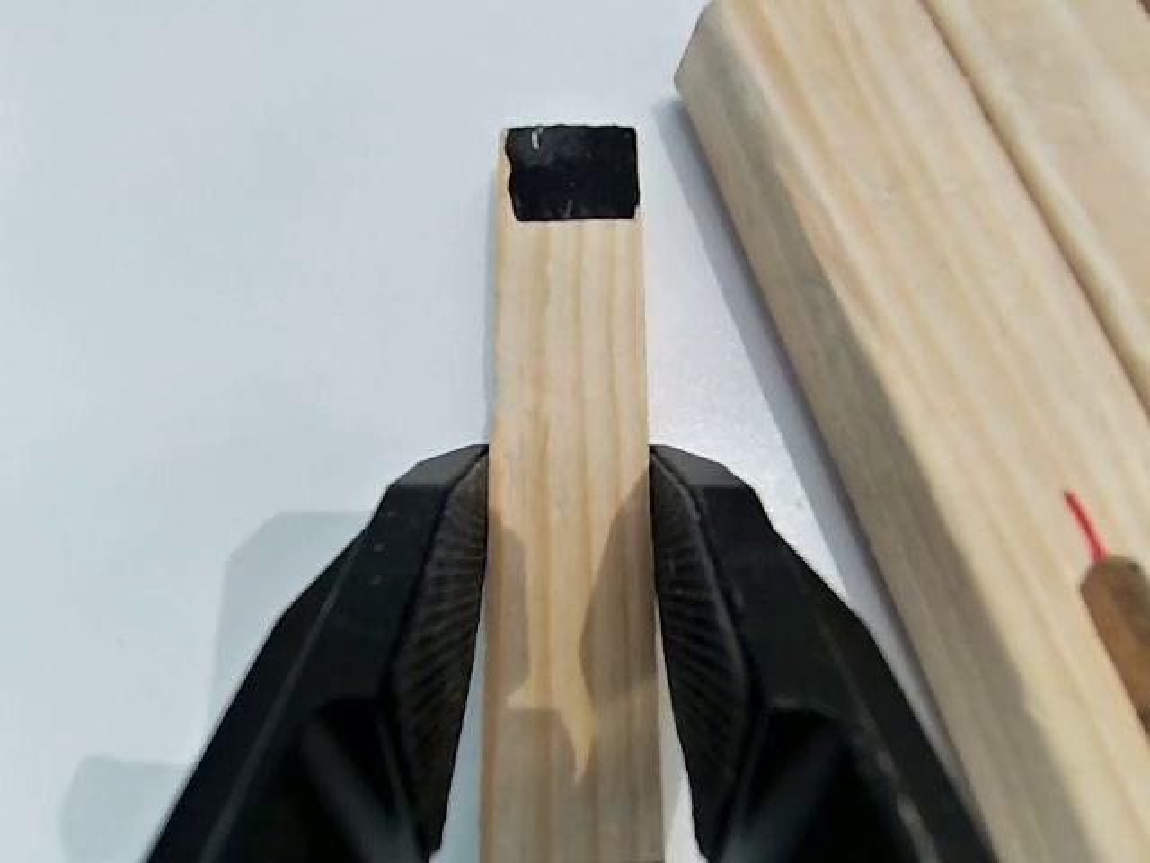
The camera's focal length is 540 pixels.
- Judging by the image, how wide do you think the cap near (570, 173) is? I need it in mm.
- 24 millimetres.
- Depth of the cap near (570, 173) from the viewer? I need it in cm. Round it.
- 10 centimetres.
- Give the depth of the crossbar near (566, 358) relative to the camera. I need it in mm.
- 98 millimetres.
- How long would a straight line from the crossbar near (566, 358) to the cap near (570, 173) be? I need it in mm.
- 37 millimetres.
